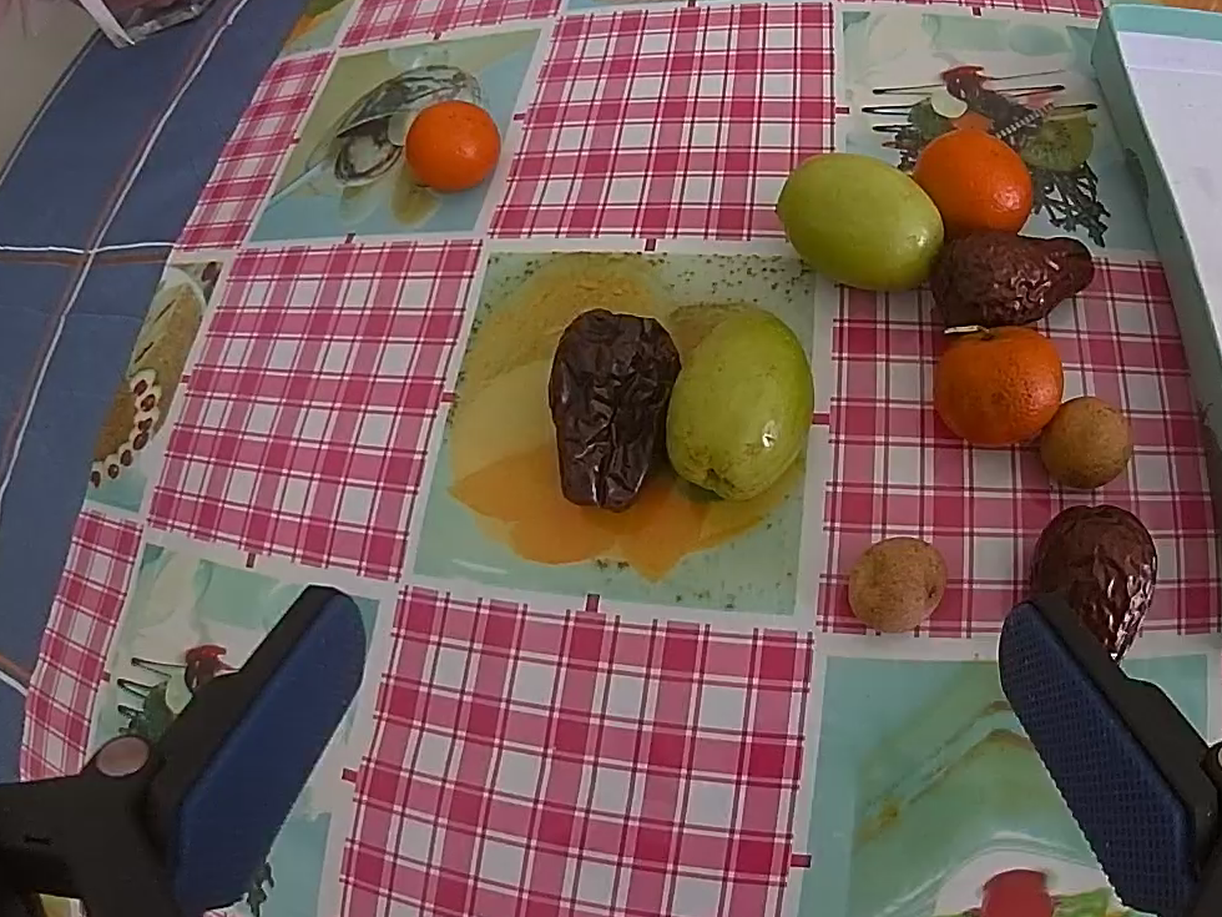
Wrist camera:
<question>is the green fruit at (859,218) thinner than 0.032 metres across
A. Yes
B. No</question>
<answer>B</answer>
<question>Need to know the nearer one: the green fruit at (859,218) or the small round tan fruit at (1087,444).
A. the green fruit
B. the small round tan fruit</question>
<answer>B</answer>
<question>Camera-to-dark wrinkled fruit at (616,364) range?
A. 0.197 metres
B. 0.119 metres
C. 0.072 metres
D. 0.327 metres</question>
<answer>A</answer>
